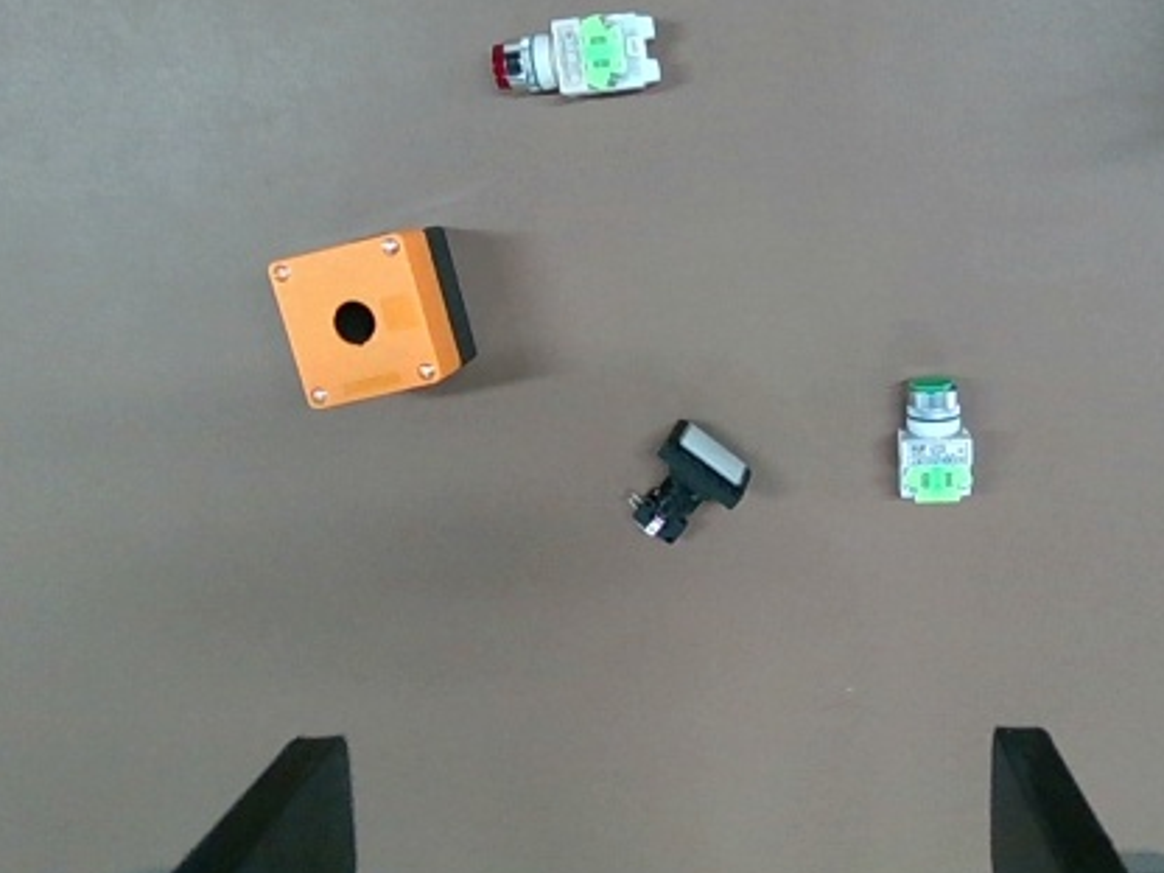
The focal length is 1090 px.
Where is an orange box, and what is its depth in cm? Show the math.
Location: (376, 309)
Edges: (290, 338), (459, 297)
Size in the image = √((459 − 290)² + (338 − 297)²) = 174 px
Physical size ≈ 8.5 cm
Distance from the camera = focal length × physical size ÷ size in the image = 1090 × 8.5 ÷ 174 = 53.2 cm
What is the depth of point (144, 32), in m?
0.577
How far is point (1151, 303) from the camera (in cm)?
57.6
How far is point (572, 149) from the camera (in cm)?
57.7
